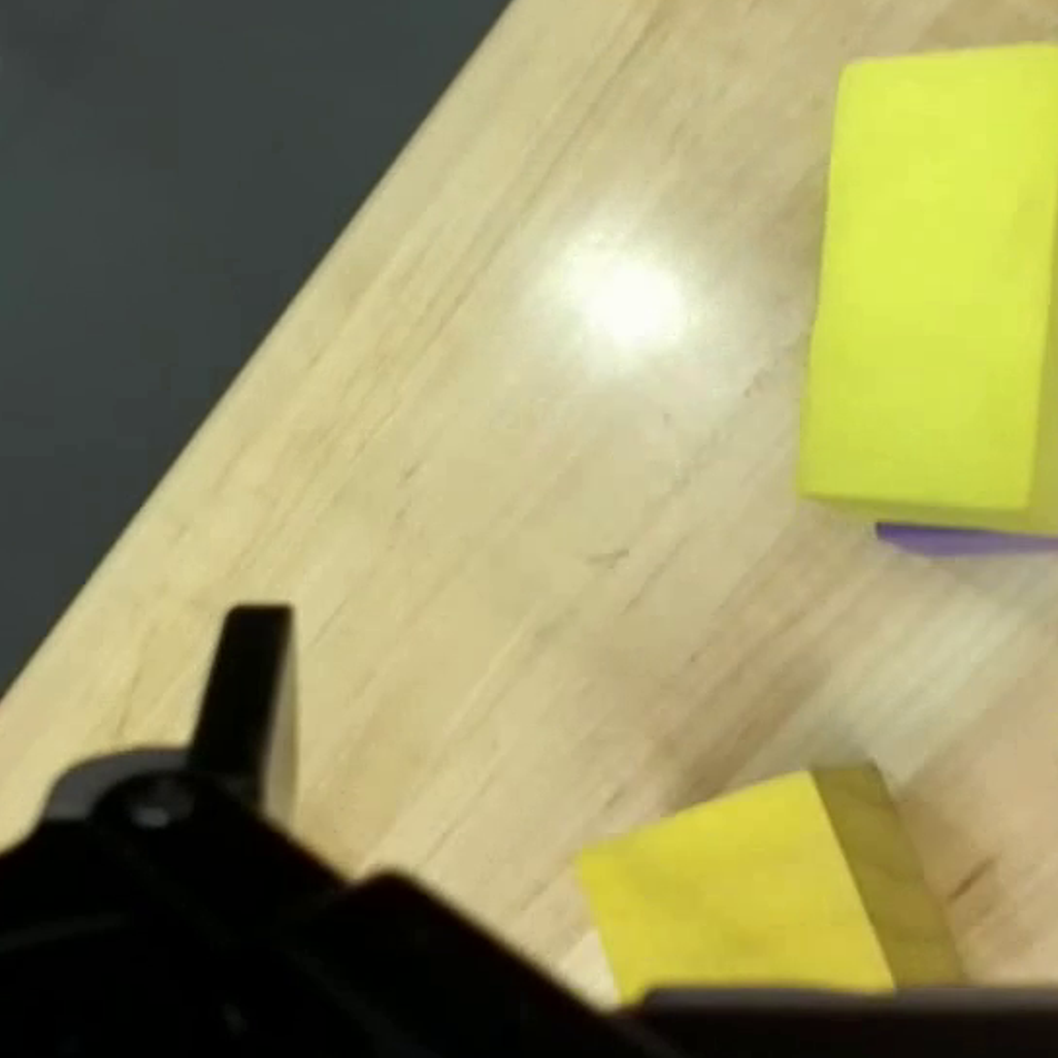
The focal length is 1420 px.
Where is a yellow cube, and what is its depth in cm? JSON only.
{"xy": [736, 897], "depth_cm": 26.2}
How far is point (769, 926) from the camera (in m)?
0.26
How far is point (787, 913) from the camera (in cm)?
25.7
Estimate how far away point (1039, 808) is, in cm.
28.4
